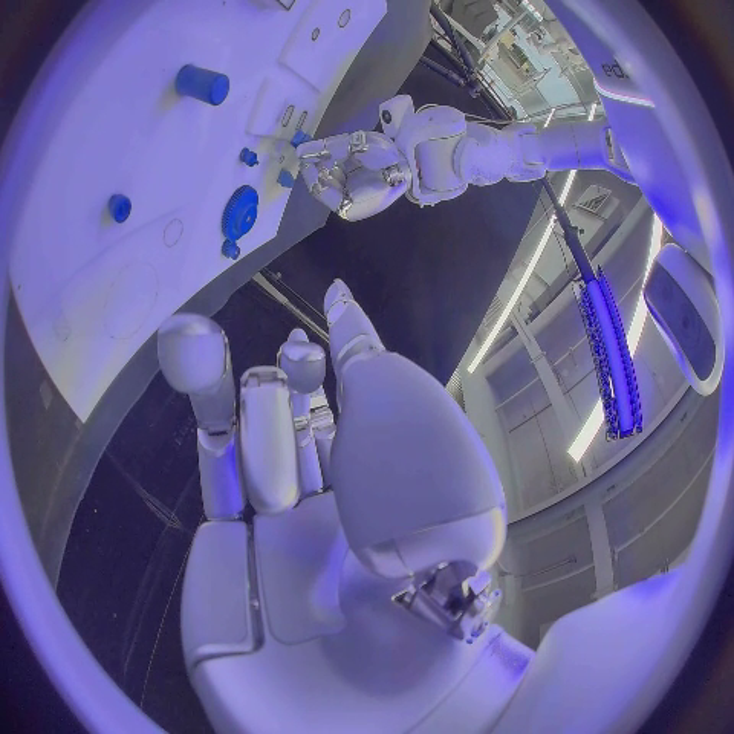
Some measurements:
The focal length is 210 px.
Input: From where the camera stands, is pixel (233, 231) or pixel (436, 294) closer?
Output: pixel (233, 231)
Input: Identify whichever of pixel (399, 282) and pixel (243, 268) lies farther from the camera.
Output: pixel (399, 282)
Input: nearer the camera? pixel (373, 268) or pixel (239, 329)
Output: pixel (239, 329)
